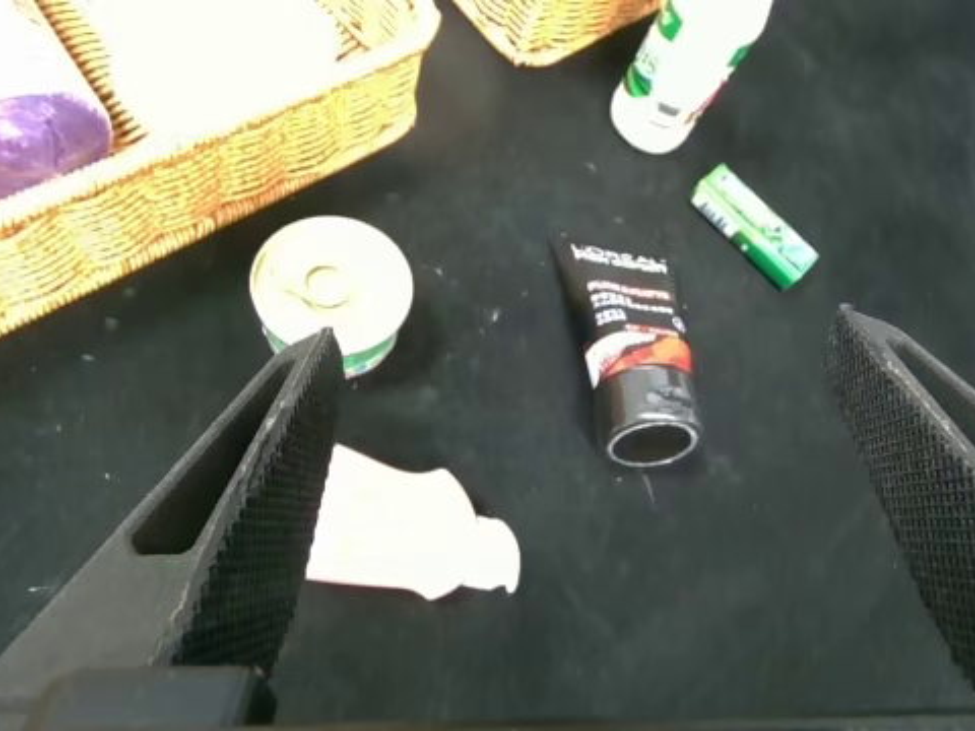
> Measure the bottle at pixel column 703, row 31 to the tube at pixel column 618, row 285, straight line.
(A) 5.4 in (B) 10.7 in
(A)
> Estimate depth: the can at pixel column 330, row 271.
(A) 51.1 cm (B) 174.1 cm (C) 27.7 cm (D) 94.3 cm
(C)
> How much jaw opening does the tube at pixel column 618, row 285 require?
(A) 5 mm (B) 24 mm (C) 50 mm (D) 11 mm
(C)
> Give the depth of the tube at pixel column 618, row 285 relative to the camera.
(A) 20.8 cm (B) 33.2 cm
(B)
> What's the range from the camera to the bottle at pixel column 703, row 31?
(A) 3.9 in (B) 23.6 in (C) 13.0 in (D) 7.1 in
(C)
